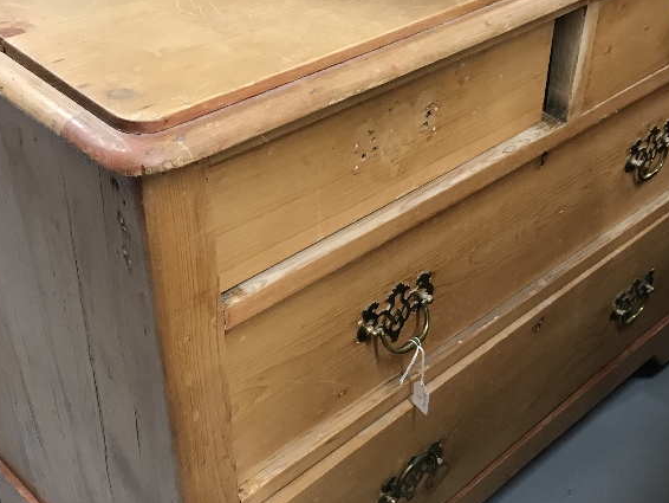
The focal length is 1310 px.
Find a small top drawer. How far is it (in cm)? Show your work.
Position in the image: (371, 153)
Edge pixels: (215, 238), (549, 58)
Apparent size = sqrt((549 - 215)^2 + (238 - 58)^2) = 379 px
Actual size ≈ 38.7 cm
Depth = focal length * actual size / apparent size = 1310 * 38.7 / 379 = 133.8 cm
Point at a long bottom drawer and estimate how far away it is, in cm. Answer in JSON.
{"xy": [463, 423], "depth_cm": 173.6}
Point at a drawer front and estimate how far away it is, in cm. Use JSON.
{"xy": [465, 260], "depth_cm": 156.6}
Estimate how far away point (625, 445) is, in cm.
215.7
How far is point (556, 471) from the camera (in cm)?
209.5
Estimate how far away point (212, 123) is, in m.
1.161
